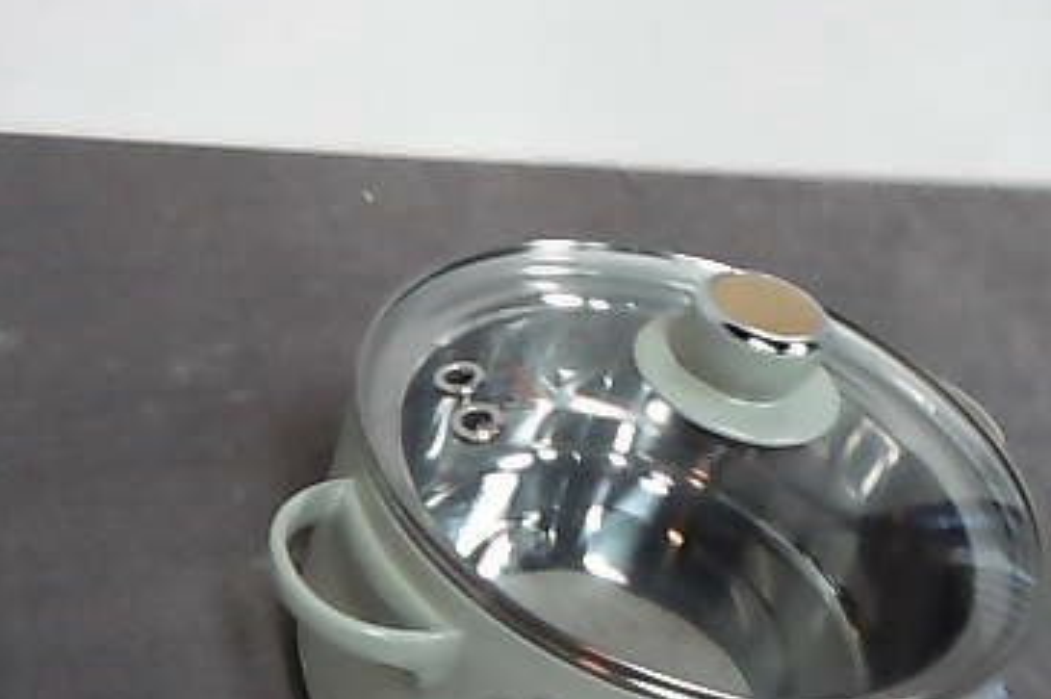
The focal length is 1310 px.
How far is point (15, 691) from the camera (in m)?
0.463
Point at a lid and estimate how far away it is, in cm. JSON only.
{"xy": [688, 480], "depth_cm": 54.1}
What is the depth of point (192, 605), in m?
0.514
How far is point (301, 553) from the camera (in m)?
0.430
